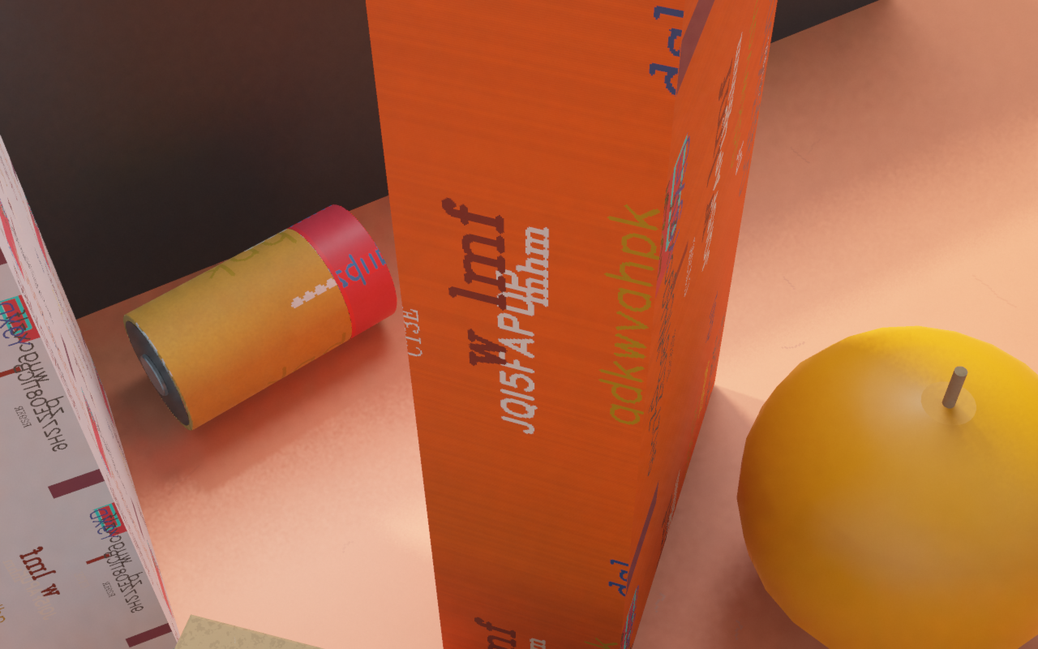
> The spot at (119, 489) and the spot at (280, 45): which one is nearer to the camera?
the spot at (119, 489)
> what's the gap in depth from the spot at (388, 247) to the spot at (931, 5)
6.7 cm
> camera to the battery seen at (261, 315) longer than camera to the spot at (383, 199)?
nope
